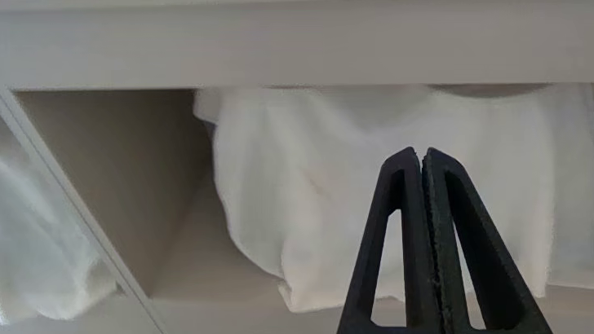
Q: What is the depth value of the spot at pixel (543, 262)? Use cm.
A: 69.0 cm
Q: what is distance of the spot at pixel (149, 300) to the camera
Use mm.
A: 858 mm
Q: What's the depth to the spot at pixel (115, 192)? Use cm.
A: 78.2 cm
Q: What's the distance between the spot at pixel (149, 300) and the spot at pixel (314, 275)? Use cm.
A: 26.8 cm
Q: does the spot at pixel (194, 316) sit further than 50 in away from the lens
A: No
